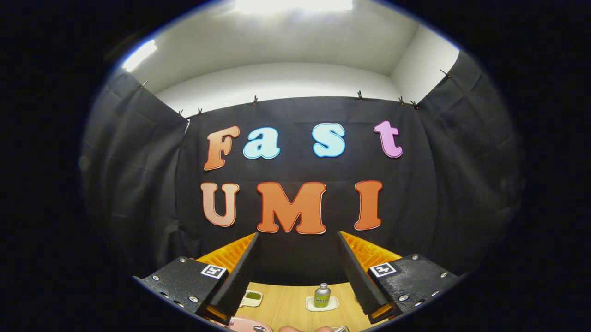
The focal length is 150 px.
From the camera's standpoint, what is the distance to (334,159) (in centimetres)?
79.9

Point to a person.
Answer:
(288, 329)

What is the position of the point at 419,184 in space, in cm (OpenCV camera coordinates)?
(73.4, 8.5, 70.5)

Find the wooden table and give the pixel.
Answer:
[290,307]

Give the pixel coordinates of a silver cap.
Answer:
(324, 285)

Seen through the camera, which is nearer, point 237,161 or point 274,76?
point 237,161

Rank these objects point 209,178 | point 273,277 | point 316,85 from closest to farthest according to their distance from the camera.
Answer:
point 273,277 → point 209,178 → point 316,85

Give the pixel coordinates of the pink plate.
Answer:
(240, 324)

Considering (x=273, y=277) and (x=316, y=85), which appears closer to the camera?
(x=273, y=277)

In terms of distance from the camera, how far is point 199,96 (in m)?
1.749

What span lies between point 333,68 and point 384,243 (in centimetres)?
284.0

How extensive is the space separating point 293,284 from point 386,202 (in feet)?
2.471

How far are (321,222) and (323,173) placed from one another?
0.292m

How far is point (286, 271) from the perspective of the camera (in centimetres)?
66.1

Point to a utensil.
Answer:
(258,328)

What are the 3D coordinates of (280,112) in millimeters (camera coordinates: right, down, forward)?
(-121, -462, 941)

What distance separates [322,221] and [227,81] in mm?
2586

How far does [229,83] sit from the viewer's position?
180.3cm

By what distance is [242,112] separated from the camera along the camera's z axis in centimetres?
98.6

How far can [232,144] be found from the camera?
0.902 metres

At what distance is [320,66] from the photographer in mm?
1957

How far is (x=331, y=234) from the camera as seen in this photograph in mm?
696
